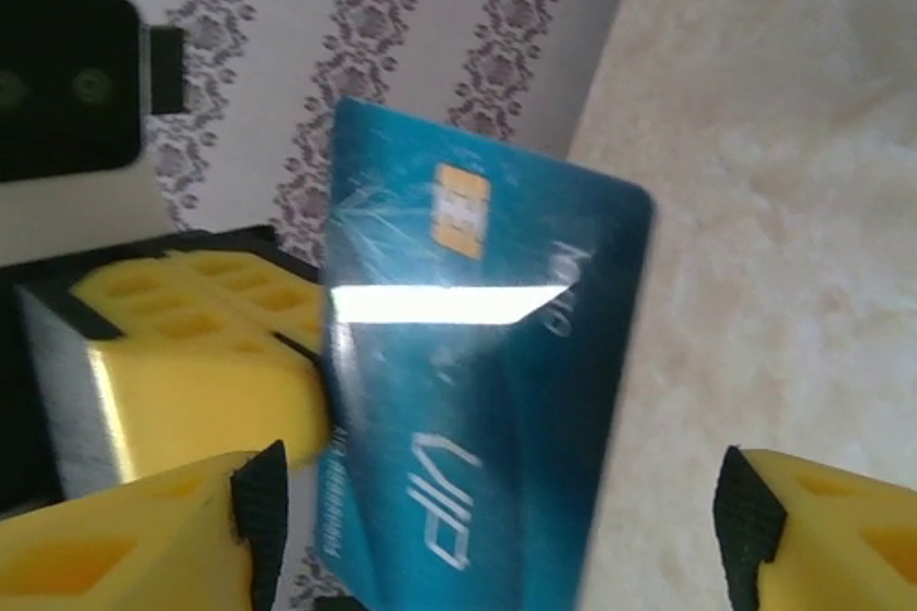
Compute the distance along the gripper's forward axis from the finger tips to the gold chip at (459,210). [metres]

0.018 metres

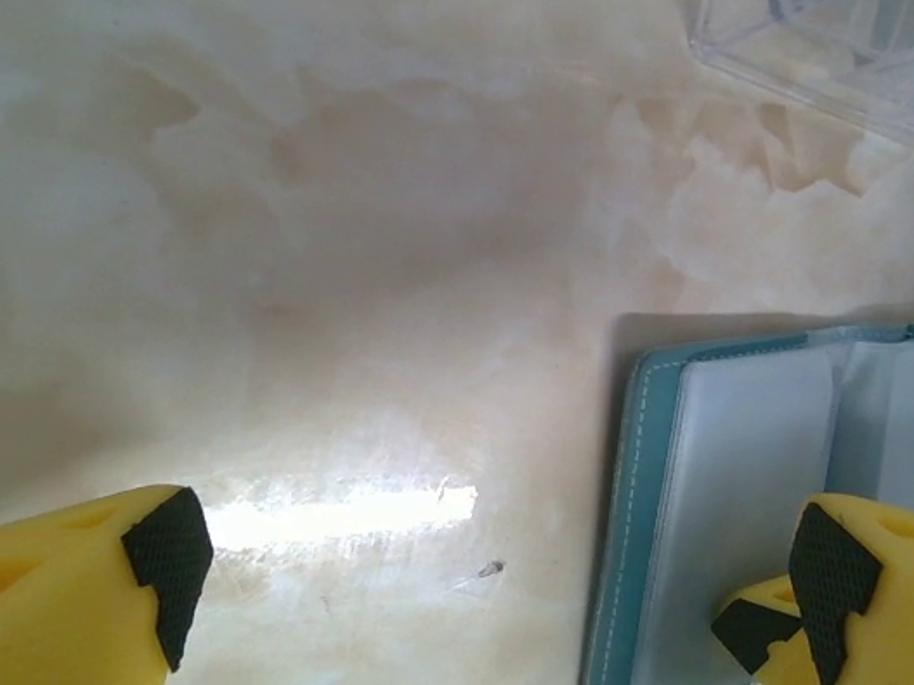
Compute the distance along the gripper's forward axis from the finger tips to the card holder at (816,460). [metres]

0.068 metres

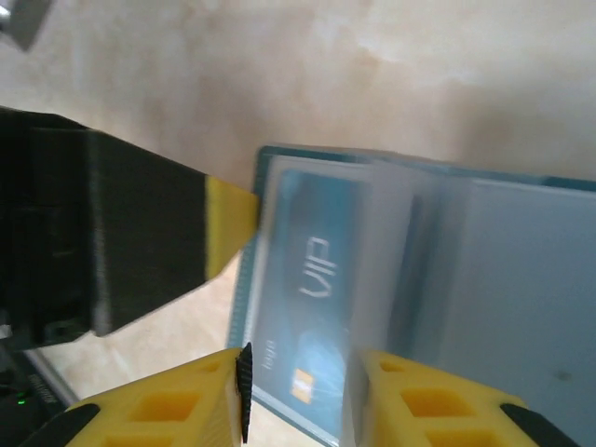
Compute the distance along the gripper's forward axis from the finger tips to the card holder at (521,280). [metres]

0.009 metres

